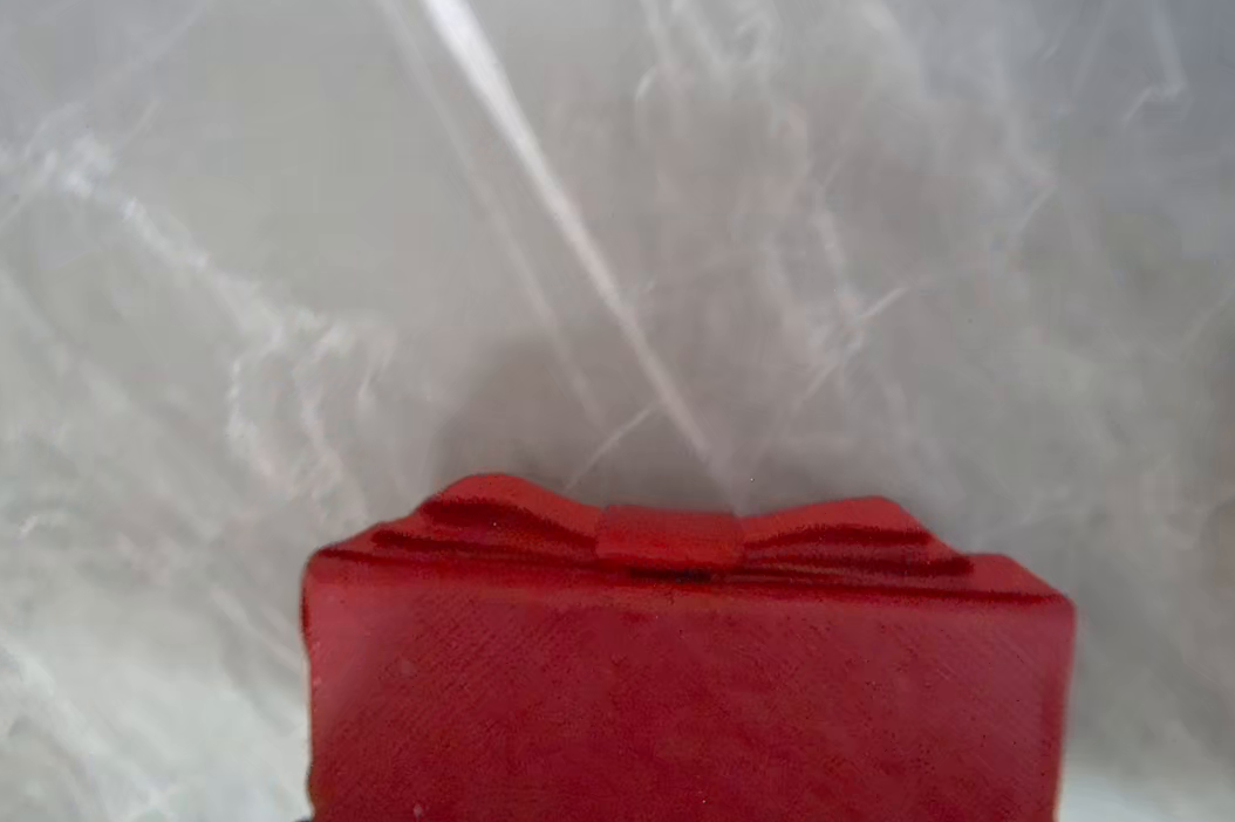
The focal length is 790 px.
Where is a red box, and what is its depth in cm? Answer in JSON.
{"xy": [689, 742], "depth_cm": 8.4}
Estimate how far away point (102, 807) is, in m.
0.13
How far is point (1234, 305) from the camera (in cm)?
11.3
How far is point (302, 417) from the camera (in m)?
0.12
